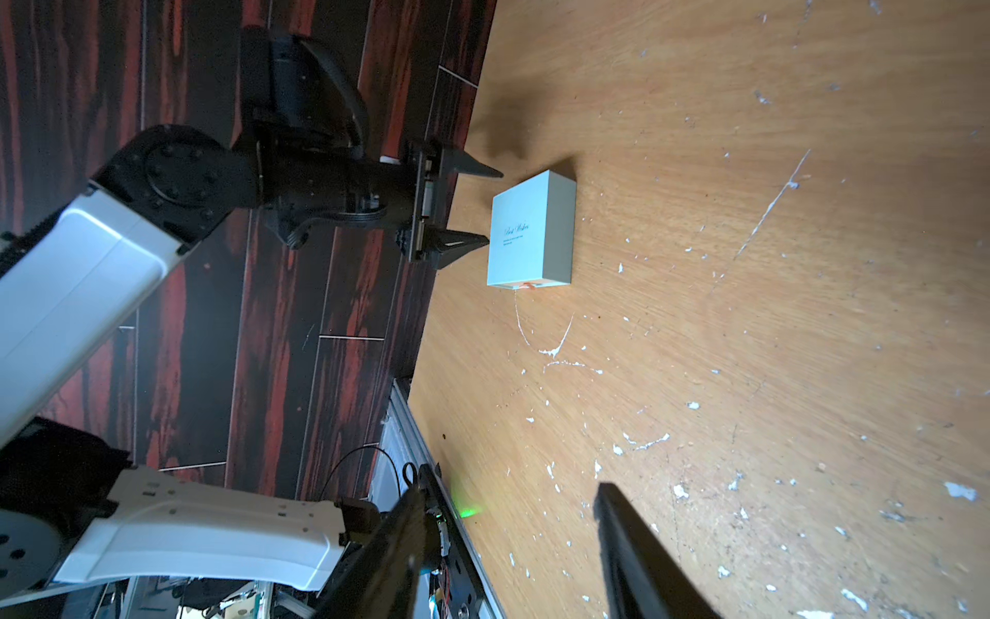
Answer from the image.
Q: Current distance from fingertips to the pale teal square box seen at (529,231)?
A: ~25.6 centimeters
